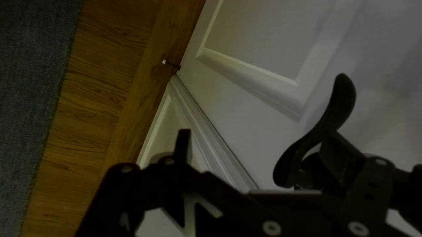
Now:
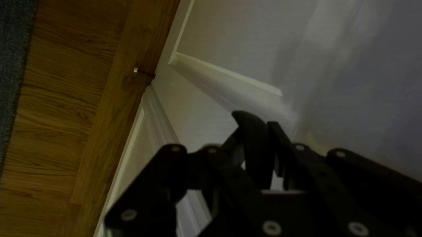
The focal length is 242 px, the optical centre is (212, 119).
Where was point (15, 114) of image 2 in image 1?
[59, 96]
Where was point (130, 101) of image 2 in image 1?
[156, 89]
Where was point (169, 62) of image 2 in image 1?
[196, 56]
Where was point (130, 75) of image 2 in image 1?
[157, 65]
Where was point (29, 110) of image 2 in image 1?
[71, 93]
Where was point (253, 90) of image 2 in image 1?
[274, 80]
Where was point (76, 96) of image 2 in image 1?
[110, 83]
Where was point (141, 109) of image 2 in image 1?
[168, 96]
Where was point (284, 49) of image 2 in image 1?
[298, 51]
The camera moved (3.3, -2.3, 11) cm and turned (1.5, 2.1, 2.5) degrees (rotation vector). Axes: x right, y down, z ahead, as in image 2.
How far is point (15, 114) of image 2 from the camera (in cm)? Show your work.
In image 1: (59, 96)
Lens distortion: small
With the camera's turn undone = (59, 96) rotated by (-1.5, -2.1, -2.5) degrees = (46, 109)
Parallax in x = 46 - 15 = 31 px
Pixels from centre = 46 - 212 = -166 px
Depth = (focal length · move right - pixels from centre · move ahead) / parallax = (242 · 3.3 - (-166) · 11) / 31 = (798.6 - (-1826)) / 31 = 2624.6 / 31 = 84.7 cm
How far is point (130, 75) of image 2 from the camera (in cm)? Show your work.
In image 1: (157, 65)
Lens distortion: small
With the camera's turn undone = (157, 65) rotated by (-1.5, -2.1, -2.5) degrees = (146, 74)
Parallax in x = 146 - 130 = 16 px
Pixels from centre = 146 - 212 = -66 px
Depth = (focal length · move right - pixels from centre · move ahead) / parallax = (242 · 3.3 - (-66) · 11) / 16 = (798.6 - (-726)) / 16 = 1524.6 / 16 = 95.3 cm
